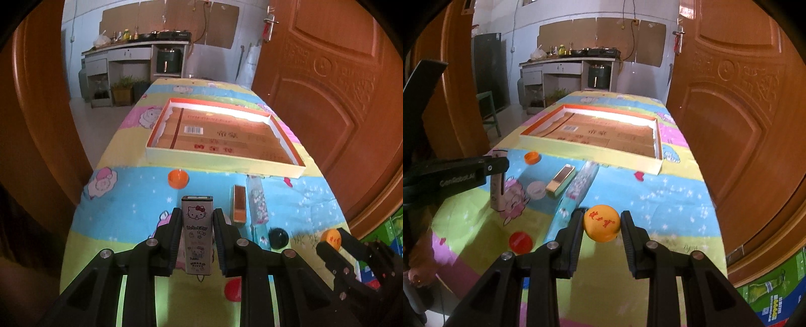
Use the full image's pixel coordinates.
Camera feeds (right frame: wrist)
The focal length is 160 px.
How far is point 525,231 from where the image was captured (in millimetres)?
178

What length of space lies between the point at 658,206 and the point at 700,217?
0.074 m

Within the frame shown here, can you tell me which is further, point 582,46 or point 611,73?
point 582,46

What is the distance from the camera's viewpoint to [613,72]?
1343 millimetres

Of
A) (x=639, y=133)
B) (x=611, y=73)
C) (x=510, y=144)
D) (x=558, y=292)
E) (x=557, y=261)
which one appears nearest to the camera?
(x=557, y=261)

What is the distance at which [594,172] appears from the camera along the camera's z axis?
256 mm

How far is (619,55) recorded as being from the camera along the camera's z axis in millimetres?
1294

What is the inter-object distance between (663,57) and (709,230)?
2.099m

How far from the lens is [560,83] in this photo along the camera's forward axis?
175.7 cm

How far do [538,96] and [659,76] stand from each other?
63.96 inches

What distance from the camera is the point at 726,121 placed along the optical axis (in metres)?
0.411

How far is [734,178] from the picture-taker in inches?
15.92

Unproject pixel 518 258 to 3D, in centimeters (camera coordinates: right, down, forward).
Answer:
(-4.4, 4.3, 6.3)

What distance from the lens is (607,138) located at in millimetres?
351

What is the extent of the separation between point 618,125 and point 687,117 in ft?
1.572

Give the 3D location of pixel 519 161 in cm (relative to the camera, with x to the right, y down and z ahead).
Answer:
(-17.1, -3.0, 28.1)

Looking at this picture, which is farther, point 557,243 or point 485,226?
point 485,226
